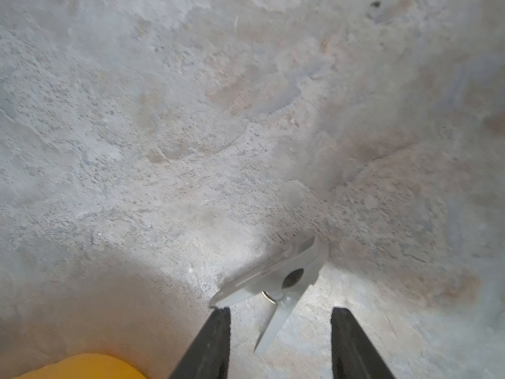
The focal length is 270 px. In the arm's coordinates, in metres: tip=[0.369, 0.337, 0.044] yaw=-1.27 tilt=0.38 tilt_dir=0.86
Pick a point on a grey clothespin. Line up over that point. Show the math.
Grey clothespin: at (307, 262)
Going straight down, the gripper lands at: (295, 276)
Error right in the image ≈ 0.005 m
Error up in the image ≈ 0.007 m
Image right, in the arm's axes = (cos(yaw), sin(yaw)) = (cos(-1.27), sin(-1.27)) = (0.296, -0.955)
Image up, in the arm's axes = (-sin(yaw), cos(yaw)) = (0.955, 0.296)
Move = error right * image right + error up * image up = 0.005 * (0.296, -0.955) + 0.007 * (0.955, 0.296) = (0.008, -0.003) m
Goal = tip + move = (0.369, 0.337) + (0.008, -0.003) = (0.377, 0.334) m
Distance to move = sqrt(0.008^2 + (-0.003)^2) = 0.009 m
Lined up before the move (within 0.02 m)? 0.009 < 0.02, so yes
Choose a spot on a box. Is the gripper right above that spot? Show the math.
Box: at (70, 373)
Going straight down, the gripper lands at: (295, 276)
Error right in the image ≈ -0.104 m
Error up in the image ≈ -0.049 m
Image right, in the arm's axes = (cos(yaw), sin(yaw)) = (cos(-1.27), sin(-1.27)) = (0.296, -0.955)
Image up, in the arm's axes = (-sin(yaw), cos(yaw)) = (0.955, 0.296)
Move = error right * image right + error up * image up = -0.104 * (0.296, -0.955) + (-0.049) * (0.955, 0.296) = (-0.078, 0.085) m
Goal = tip + move = (0.369, 0.337) + (-0.078, 0.085) = (0.291, 0.422) m
Distance to move = sqrt((-0.078)^2 + 0.085^2) = 0.115 m
Lined up (within 0.02 m)? 0.115 >= 0.02, so no
